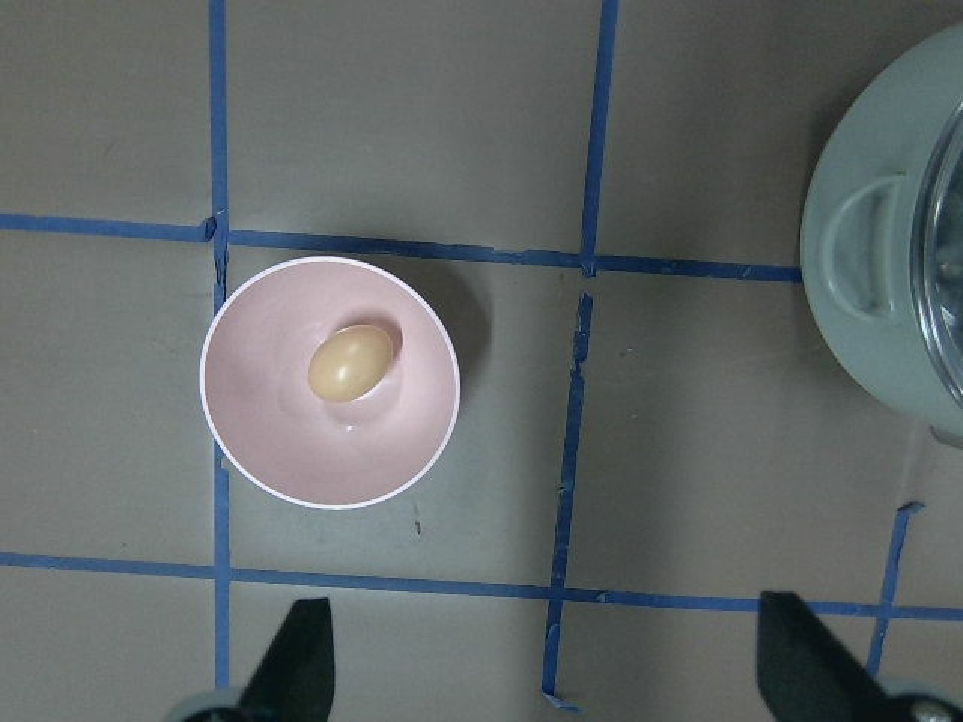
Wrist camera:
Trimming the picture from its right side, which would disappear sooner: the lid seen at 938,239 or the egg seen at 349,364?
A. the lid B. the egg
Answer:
A.
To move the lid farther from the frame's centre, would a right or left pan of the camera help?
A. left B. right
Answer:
A.
